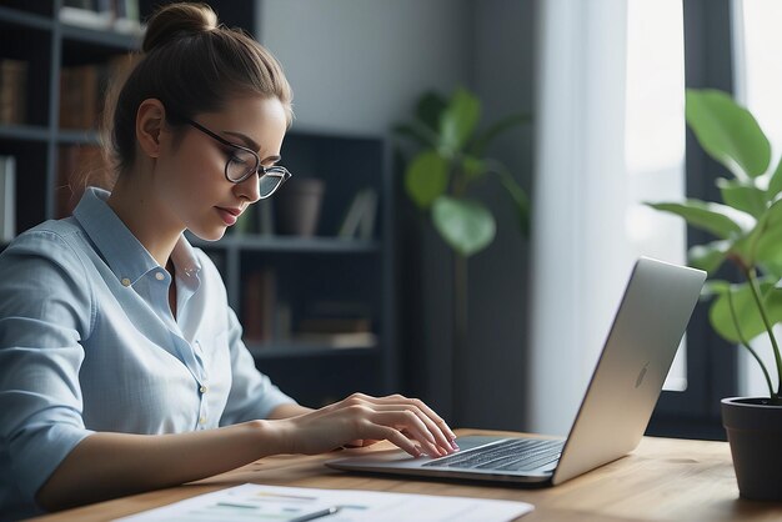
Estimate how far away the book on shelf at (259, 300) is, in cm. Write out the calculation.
Edge pixels: (259, 269), (259, 341)
Actual size: about 22.8 cm
Apparent size = 341 - 269 = 72 px
Focal length: about 1010 px
Distance = focal length * actual size / apparent size = 1010 * 22.8 / 72 = 319.8 cm
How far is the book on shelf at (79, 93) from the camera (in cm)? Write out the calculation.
Edge pixels: (81, 65), (78, 130)
Actual size: about 17.9 cm
Apparent size = sqrt((81 - 78)^2 + (130 - 65)^2) = 65 px
Distance = focal length * actual size / apparent size = 1010 * 17.9 / 65 = 278.1 cm
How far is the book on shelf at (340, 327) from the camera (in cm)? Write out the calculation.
Edge pixels: (296, 323), (374, 325)
Actual size: about 26.1 cm
Apparent size = sqrt((374 - 296)^2 + (325 - 323)^2) = 78 px
Distance = focal length * actual size / apparent size = 1010 * 26.1 / 78 = 338.0 cm
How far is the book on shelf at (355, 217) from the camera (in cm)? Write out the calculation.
Edge pixels: (365, 188), (354, 239)
Actual size: about 17.7 cm
Apparent size = sqrt((365 - 354)^2 + (239 - 188)^2) = 52 px
Distance = focal length * actual size / apparent size = 1010 * 17.7 / 52 = 343.8 cm
